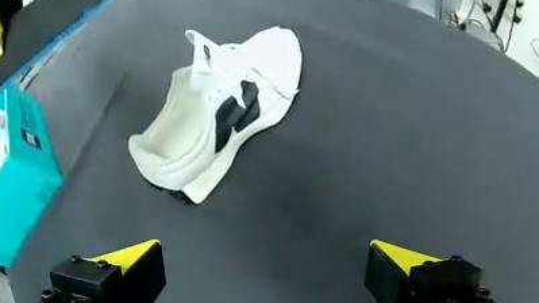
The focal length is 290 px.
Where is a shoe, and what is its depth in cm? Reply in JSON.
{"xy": [237, 89], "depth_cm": 34.2}
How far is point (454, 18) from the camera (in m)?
0.795
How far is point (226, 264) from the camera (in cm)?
32.4
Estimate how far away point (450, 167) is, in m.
0.303
